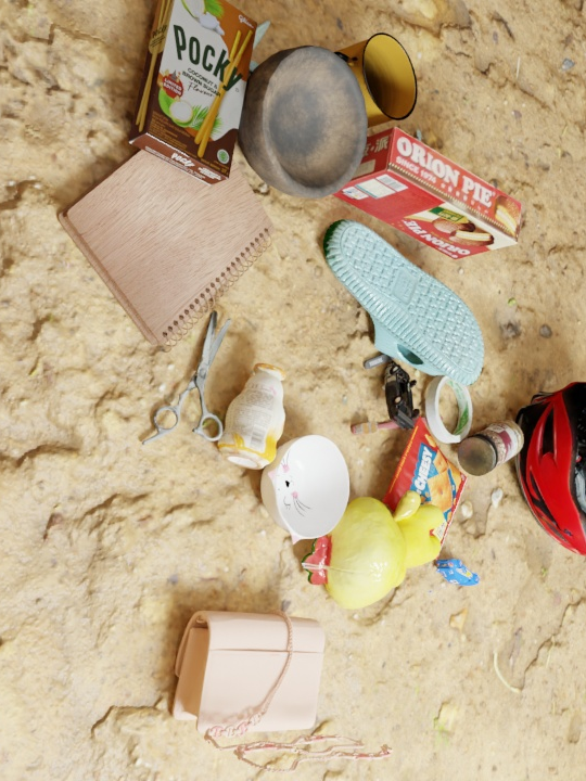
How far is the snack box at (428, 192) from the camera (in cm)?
124.7
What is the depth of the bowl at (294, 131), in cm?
110.5
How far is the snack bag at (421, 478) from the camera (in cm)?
129.3
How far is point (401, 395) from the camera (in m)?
1.234
